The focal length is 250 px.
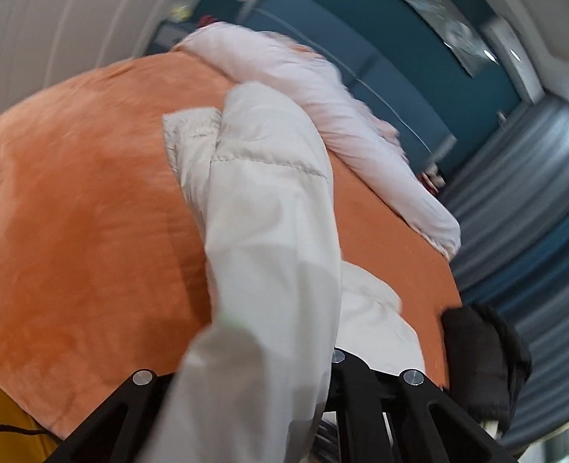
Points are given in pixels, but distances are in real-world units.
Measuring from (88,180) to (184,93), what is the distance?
43.4 cm

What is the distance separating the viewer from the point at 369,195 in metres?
0.970

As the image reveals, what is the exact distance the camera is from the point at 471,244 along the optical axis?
154.1 centimetres

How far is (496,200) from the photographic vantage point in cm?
145.0

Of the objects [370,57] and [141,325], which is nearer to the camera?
[141,325]

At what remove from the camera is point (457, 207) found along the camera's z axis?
181.7 cm

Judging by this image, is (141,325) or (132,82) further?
(132,82)

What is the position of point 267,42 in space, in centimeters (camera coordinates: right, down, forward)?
(-6.7, -77.7, 82.9)

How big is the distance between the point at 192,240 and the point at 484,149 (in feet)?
8.402

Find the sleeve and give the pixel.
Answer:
(272,235)

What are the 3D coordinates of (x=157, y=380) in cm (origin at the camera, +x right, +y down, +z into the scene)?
(-4.0, 4.6, 6.2)

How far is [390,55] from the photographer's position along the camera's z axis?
1.436 metres

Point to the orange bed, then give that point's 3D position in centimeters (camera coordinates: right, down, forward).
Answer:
(74, 214), at (-25.6, -2.5, 23.1)

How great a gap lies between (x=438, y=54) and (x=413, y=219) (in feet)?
4.943

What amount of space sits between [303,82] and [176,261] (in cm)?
87.1

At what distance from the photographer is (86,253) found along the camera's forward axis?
0.722 feet

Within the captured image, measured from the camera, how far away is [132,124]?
0.387m

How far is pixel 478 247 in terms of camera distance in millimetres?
1464

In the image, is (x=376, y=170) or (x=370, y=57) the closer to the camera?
(x=376, y=170)
